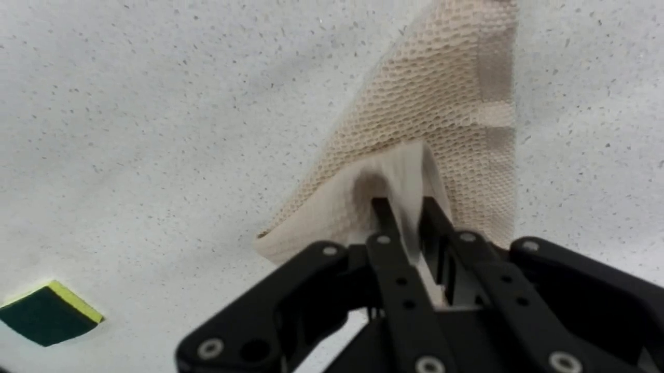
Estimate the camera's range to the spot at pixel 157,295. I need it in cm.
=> 39.3 centimetres
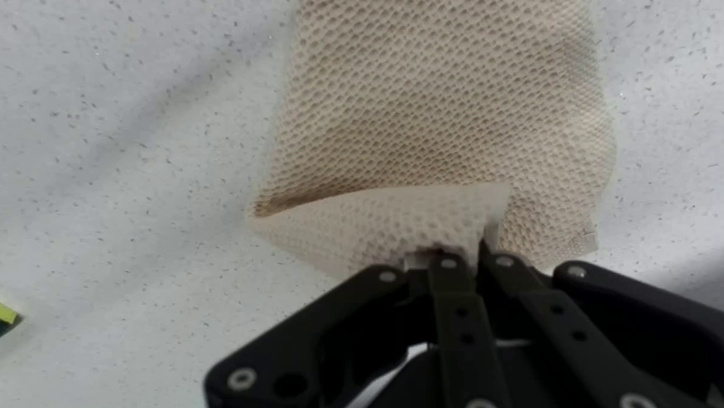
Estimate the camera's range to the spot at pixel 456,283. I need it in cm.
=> 11.7 centimetres
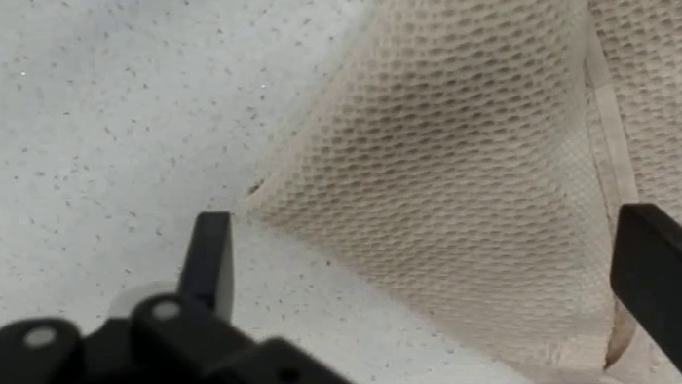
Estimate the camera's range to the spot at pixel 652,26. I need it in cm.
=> 25.3 centimetres
